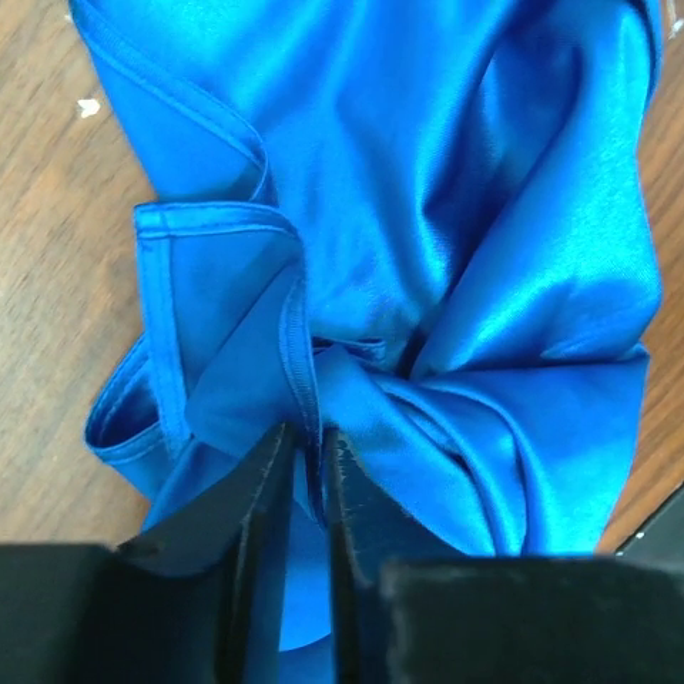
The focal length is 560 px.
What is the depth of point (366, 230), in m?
0.171
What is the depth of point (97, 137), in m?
0.151
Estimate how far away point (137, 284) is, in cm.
16.7
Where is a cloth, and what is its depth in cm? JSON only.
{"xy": [395, 248], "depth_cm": 17.1}
